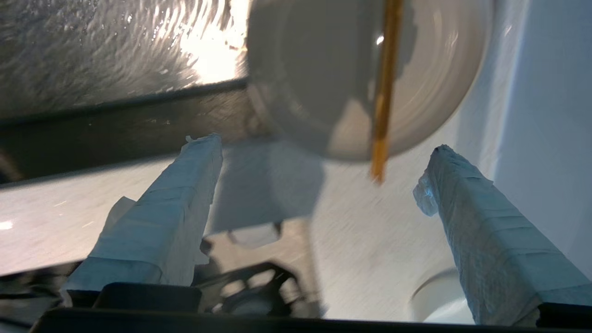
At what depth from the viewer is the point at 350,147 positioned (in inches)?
11.39
